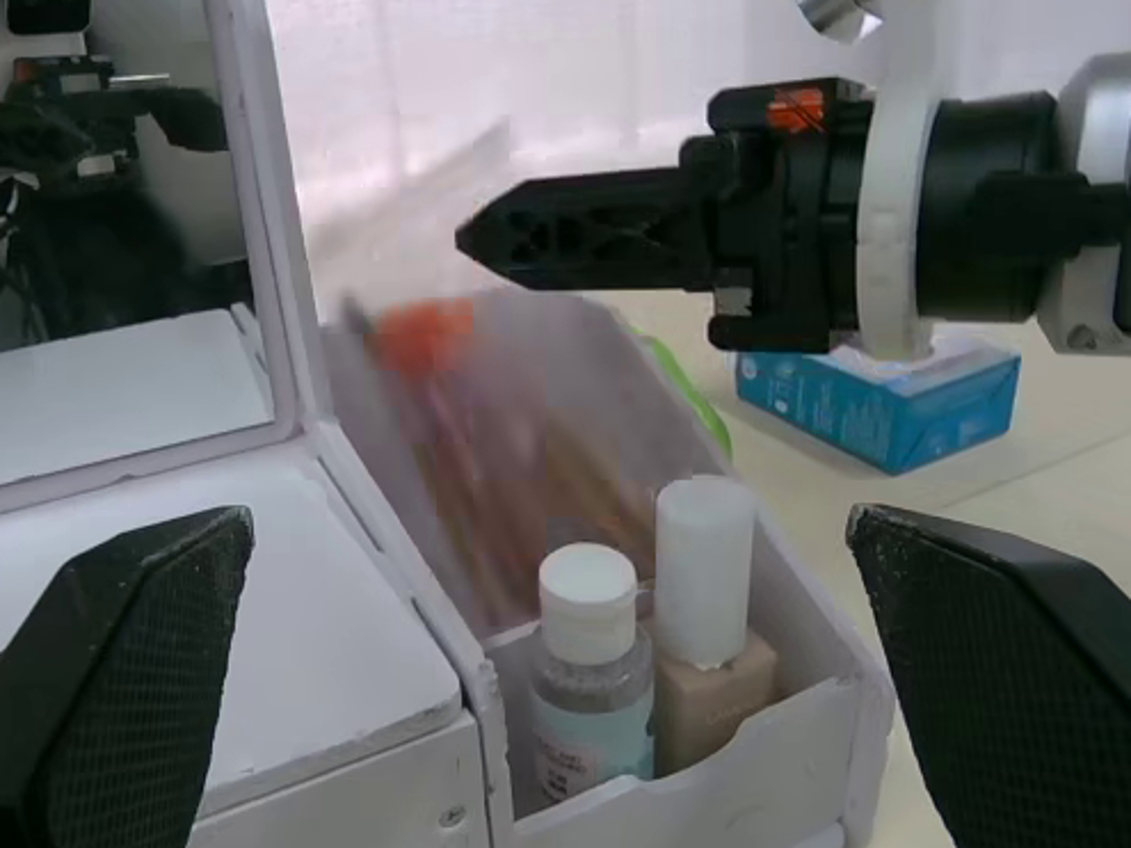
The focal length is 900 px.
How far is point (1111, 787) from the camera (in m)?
0.06
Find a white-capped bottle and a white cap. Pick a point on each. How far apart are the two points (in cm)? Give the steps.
White-capped bottle: pixel (592, 661), depth ≈ 21.3 cm
White cap: pixel (588, 581), depth ≈ 21.3 cm
Difference in the image plane ≈ 1.9 cm
Depth difference = 21.3 - 21.3 = 0.0 cm
Distance = √(difference in the image plane² + depth difference²) = √(1.9² + 0.0²) = 1.9 cm
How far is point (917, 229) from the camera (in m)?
0.18
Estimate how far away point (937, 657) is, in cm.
8.4
